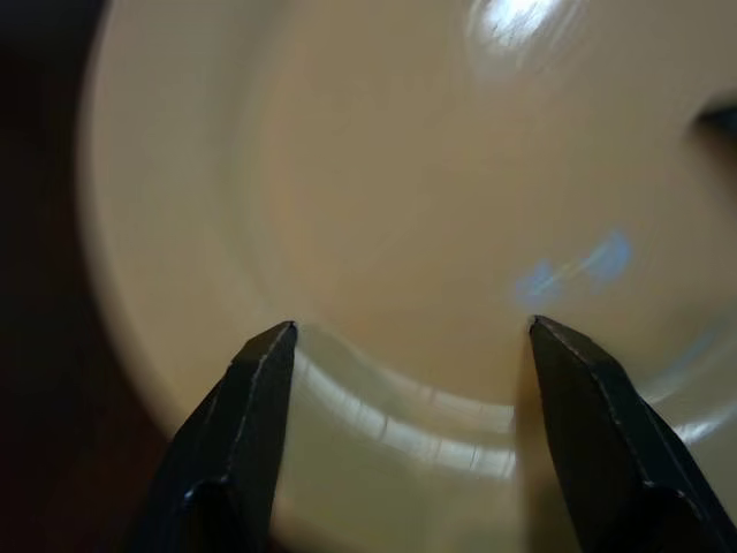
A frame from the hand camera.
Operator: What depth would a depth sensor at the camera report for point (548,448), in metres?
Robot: 0.100m
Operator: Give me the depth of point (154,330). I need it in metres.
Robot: 0.115m
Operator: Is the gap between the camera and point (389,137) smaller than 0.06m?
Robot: no
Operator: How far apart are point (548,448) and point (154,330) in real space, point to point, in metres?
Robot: 0.095m
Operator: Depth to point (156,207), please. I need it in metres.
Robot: 0.118m
